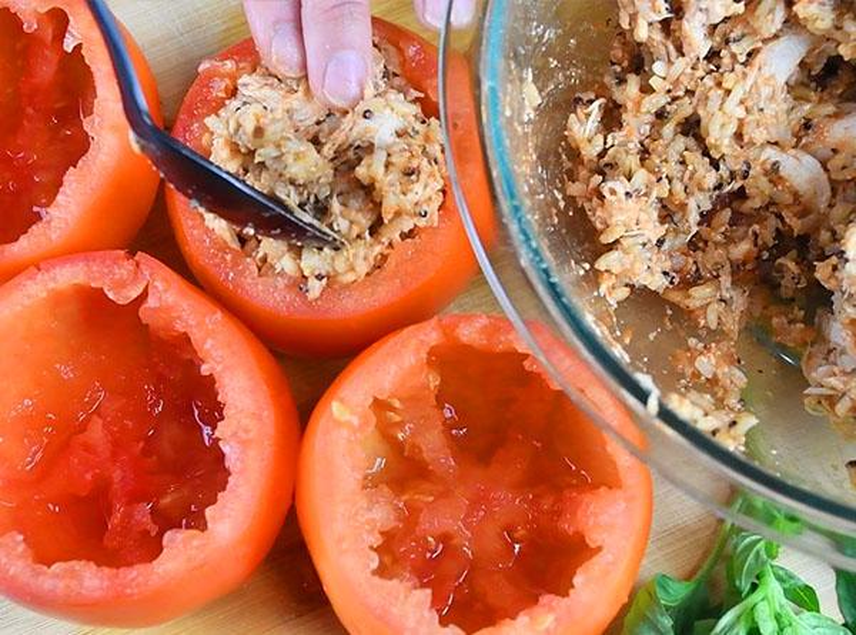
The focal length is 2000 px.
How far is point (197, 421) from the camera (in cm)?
53.8
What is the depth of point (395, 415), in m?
0.525
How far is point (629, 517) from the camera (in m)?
0.504
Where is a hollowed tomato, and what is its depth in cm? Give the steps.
Position in the image: (384, 287)
Endpoints: (193, 270), (484, 181)
Size in the image = sqrt((484 - 193)**2 + (270 - 181)**2) = 304 px
Actual size ~ 7.9 cm
Distance = focal length * actual size / size in the image = 2000 * 7.9 / 304 = 52.0 cm
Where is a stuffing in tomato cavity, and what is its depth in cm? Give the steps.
Position in the image: (331, 170)
Endpoints: (206, 141), (442, 187)
Size in the image = sqrt((442 - 206)**2 + (187 - 141)**2) = 240 px
Actual size ~ 6.3 cm
Distance = focal length * actual size / size in the image = 2000 * 6.3 / 240 = 52.5 cm
